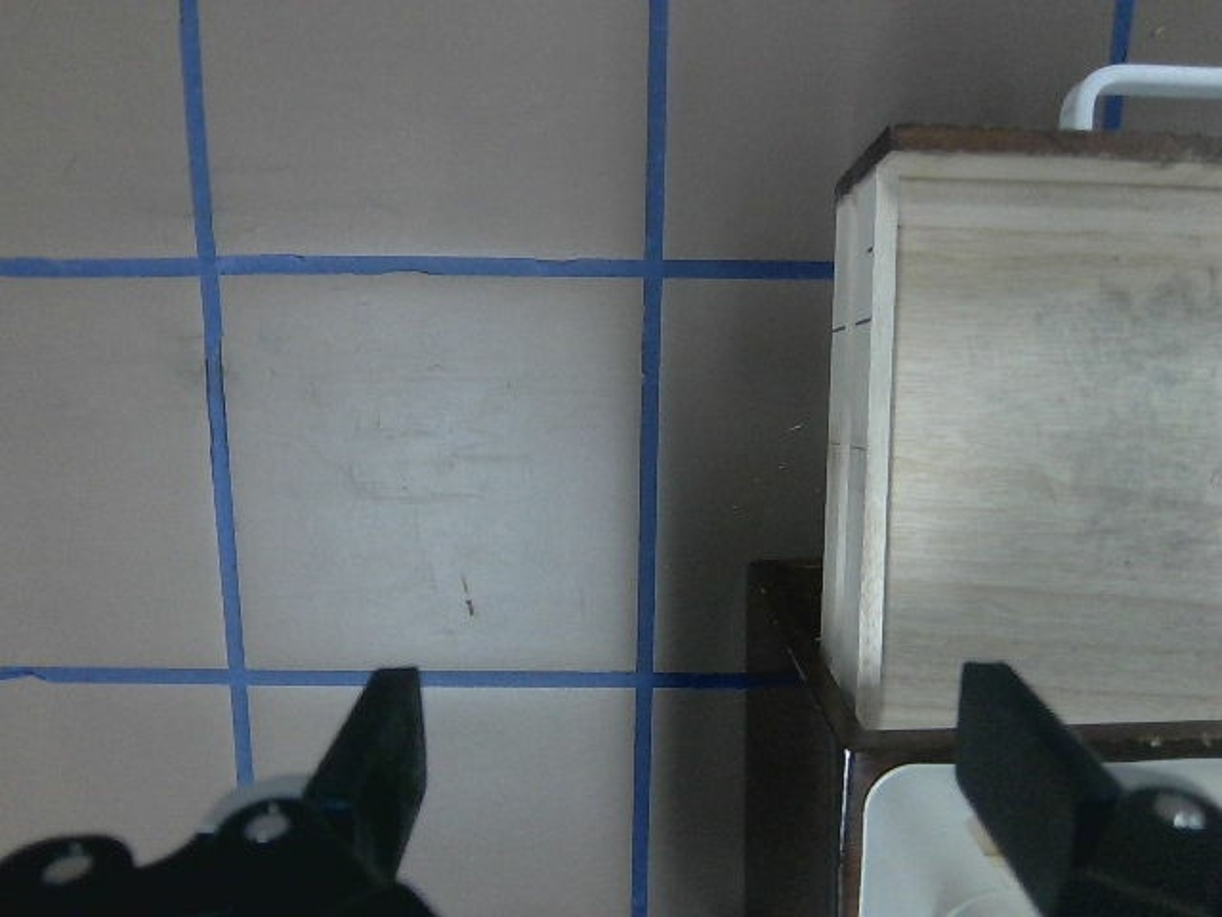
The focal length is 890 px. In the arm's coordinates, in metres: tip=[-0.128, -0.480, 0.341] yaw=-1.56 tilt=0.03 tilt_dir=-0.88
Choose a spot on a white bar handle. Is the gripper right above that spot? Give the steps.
White bar handle: at (1159, 81)
Spot straight below the gripper: (644, 412)
Offset right in the picture ~ 0.196 m
Offset up in the picture ~ 0.141 m
Picture right, in the arm's axes = (cos(yaw), sin(yaw)) = (cos(-1.56), sin(-1.56)) = (0.011, -1.000)
Picture up, in the arm's axes = (-sin(yaw), cos(yaw)) = (1.000, 0.011)
Move = offset right * picture right + offset up * picture up = 0.196 * (0.011, -1.000) + 0.141 * (1.000, 0.011) = (0.143, -0.194) m
Goal = tip + move = (-0.128, -0.480) + (0.143, -0.194) = (0.015, -0.674) m
Length of the move = sqrt(0.143**2 + (-0.194)**2) = 0.241 m
Lined up (within 0.02 m)? 0.241 >= 0.02, so no
